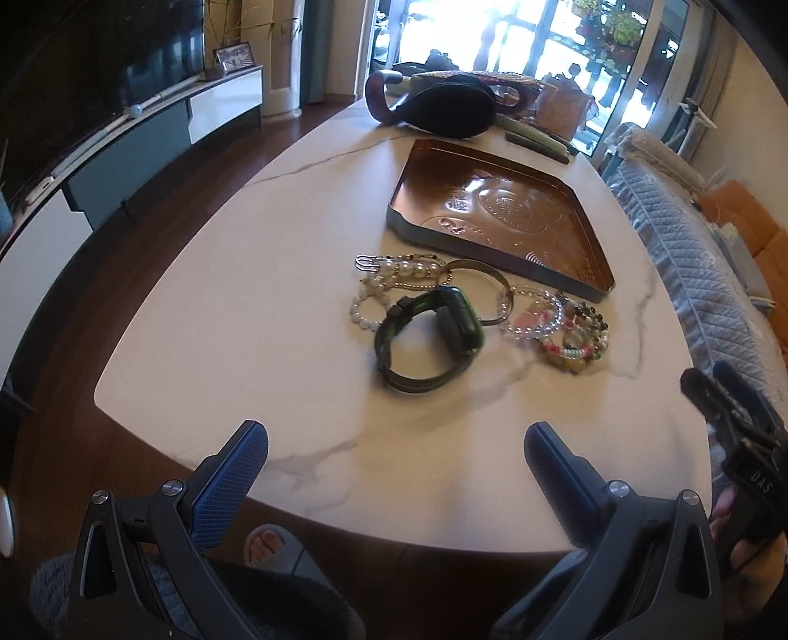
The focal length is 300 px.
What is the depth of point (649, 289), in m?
0.31
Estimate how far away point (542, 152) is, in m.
0.50
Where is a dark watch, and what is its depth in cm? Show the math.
Pixel: (458, 323)
Edges: (376, 364), (476, 314)
Span in the image = √((476 - 376)² + (364 - 314)²) = 112 px
Real span ≈ 6.5 cm
Depth = focal length × real span / span in the image = 300 × 6.5 / 112 = 17.4 cm
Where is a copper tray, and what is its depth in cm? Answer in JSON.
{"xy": [461, 201], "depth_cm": 31.9}
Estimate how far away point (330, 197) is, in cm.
28.9
